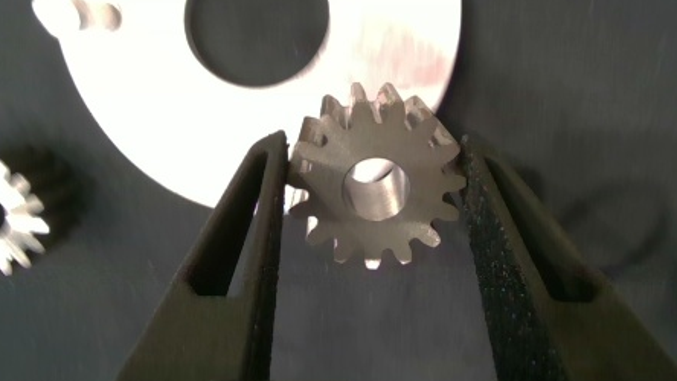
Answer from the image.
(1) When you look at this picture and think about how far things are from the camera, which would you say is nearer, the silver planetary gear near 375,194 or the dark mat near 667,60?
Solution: The silver planetary gear, it seems.
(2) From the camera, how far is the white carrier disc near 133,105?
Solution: About 17.5 centimeters.
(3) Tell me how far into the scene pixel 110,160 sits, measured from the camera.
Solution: The depth is 18.7 centimeters.
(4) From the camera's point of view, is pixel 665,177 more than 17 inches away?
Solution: No.
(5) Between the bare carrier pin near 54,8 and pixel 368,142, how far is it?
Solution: roughly 10.4 centimeters
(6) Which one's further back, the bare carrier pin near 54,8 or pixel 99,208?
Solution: The more distant is pixel 99,208.
